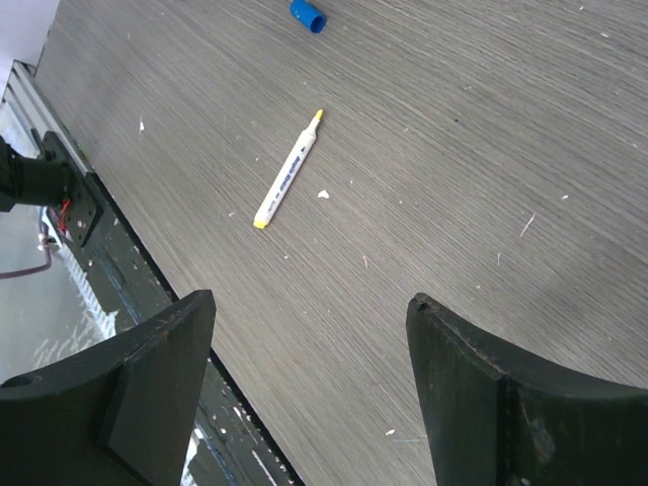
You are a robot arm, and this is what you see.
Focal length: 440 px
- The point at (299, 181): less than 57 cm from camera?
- Yes
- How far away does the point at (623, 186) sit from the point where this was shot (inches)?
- 9.3 in
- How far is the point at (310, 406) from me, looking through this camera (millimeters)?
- 353 mm
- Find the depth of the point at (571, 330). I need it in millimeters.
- 249 mm
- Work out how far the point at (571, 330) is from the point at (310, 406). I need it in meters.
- 0.202 m
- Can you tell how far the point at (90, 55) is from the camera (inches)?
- 23.0 in
